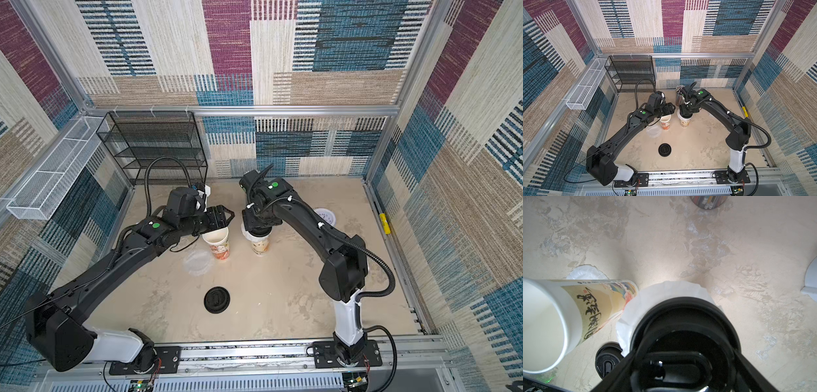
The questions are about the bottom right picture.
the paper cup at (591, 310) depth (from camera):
138 mm
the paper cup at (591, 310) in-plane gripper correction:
left by 109 mm and up by 5 mm
